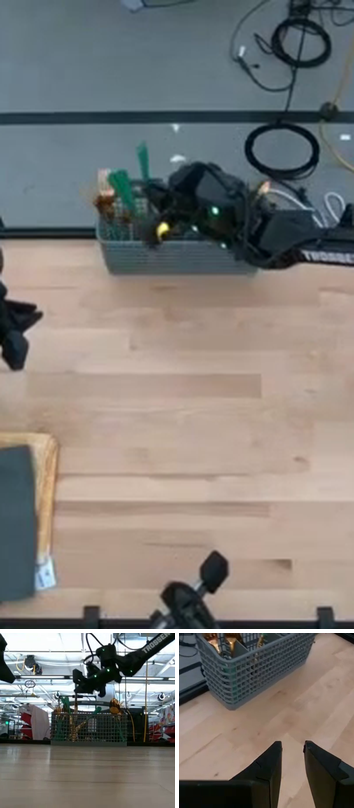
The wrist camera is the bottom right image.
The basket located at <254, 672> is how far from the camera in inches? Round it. 13 in
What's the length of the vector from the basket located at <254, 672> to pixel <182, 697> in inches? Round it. 6 in
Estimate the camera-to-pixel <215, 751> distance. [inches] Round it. 12 in
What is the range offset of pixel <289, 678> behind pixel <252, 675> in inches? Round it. 5 in
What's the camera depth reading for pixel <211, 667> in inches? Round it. 12 in
